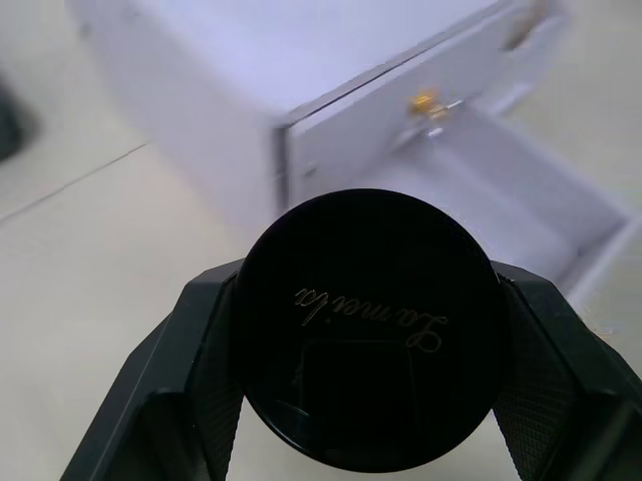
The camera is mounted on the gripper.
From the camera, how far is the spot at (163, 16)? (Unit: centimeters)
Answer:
Looks like 17.2 centimeters.
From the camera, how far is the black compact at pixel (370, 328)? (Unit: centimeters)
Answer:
Looks like 7.5 centimeters.
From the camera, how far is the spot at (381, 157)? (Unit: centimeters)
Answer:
Looks like 20.0 centimeters.
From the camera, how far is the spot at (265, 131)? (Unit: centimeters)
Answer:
Looks like 14.2 centimeters.
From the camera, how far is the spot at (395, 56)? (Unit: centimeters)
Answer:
Looks like 16.4 centimeters.
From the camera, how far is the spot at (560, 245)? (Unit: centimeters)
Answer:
Looks like 25.2 centimeters.
